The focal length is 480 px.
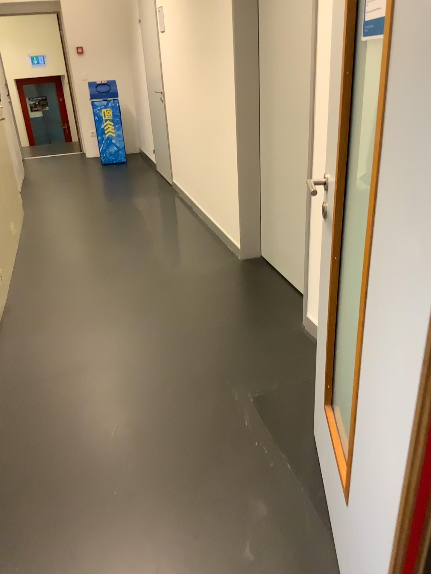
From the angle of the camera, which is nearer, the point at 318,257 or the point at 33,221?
the point at 318,257

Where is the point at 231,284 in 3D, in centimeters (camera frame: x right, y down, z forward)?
(11, 3, 312)

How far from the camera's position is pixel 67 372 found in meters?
2.34

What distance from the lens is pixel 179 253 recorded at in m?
3.67

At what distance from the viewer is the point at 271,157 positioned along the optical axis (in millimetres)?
3002

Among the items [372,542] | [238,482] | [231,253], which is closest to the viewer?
[372,542]

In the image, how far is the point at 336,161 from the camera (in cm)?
127

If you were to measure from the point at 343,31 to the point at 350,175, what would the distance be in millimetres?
332

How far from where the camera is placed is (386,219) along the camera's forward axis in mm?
792

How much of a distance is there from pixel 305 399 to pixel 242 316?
30.7 inches

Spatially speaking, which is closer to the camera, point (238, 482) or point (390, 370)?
point (390, 370)

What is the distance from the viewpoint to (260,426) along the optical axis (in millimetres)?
1938

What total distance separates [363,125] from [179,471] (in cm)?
133

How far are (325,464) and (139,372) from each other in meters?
1.06

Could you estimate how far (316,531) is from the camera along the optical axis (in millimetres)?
1483

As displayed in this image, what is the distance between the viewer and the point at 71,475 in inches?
68.7

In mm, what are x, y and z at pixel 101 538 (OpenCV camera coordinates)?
(-360, 818, 1512)

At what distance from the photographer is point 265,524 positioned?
1.52m

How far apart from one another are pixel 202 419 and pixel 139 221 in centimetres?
273

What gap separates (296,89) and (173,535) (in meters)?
2.17

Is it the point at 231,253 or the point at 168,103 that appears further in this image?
the point at 168,103

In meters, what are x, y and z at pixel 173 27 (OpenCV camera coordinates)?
(-0.38, -2.31, 4.33)

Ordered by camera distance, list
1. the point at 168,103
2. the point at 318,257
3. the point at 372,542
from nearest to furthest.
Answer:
1. the point at 372,542
2. the point at 318,257
3. the point at 168,103
